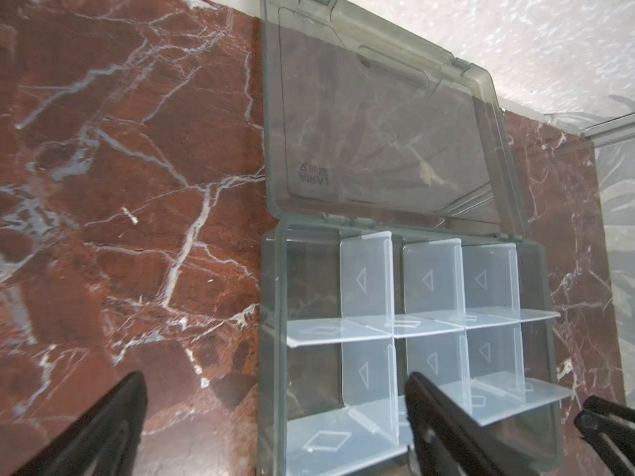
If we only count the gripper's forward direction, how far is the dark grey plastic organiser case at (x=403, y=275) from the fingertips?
around 5.8 in

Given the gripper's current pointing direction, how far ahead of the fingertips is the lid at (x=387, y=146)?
around 8.3 in

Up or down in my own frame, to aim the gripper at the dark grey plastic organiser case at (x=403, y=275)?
down

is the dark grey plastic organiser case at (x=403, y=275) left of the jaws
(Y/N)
N

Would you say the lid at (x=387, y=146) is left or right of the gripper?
right

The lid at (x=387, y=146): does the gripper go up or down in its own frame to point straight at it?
up

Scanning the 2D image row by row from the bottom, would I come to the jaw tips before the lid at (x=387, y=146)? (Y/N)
Y

